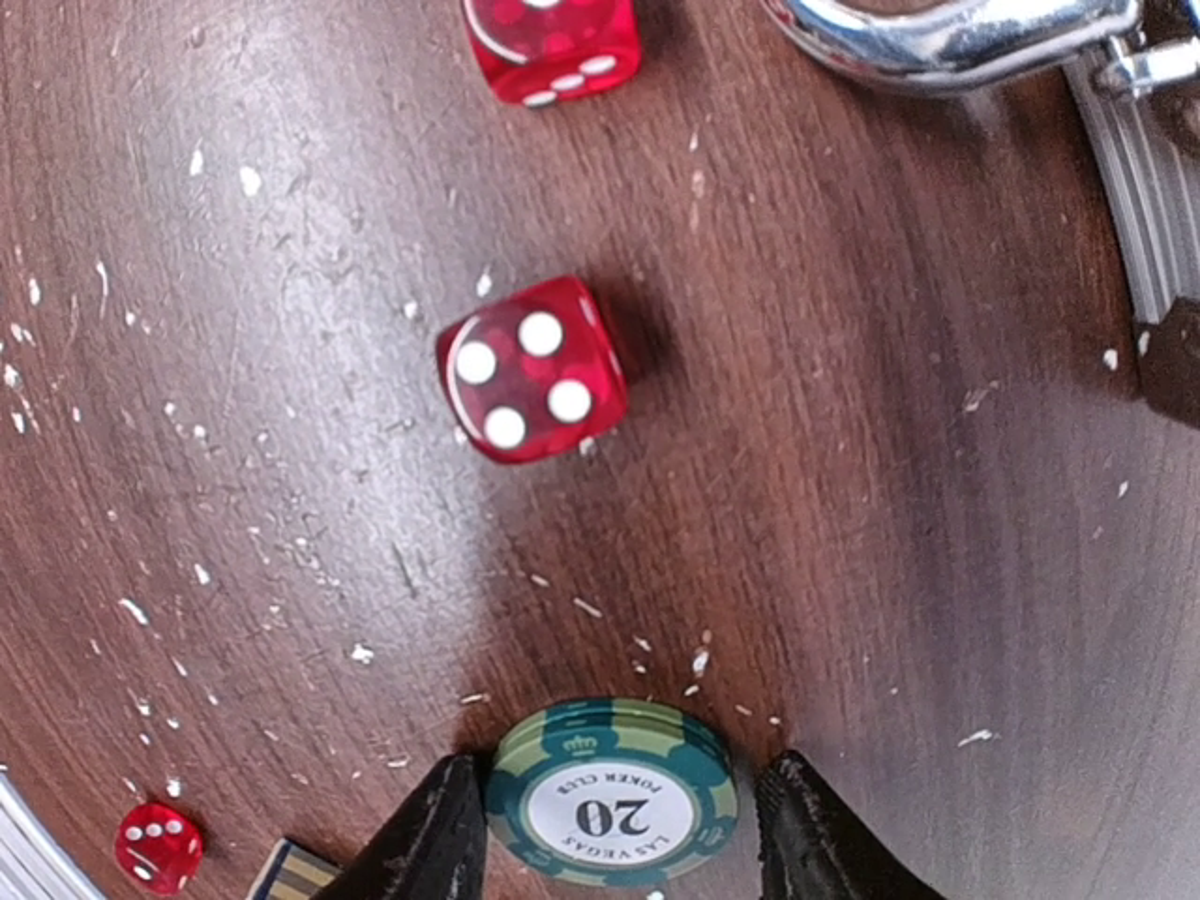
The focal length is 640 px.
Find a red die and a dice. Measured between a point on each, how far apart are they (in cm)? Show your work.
Red die: at (160, 844), depth ≈ 9.4 cm
Dice: at (531, 370), depth ≈ 5.9 cm
Gap in the image plane ≈ 12.8 cm
Depth gap = 9.4 - 5.9 = 3.5 cm
Distance = sqrt(gap in the image plane^2 + depth gap^2) = sqrt(12.8^2 + 3.5^2) = 13.3 cm
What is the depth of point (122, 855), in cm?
8.9
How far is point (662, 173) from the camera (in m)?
0.068
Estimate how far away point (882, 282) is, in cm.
7.1
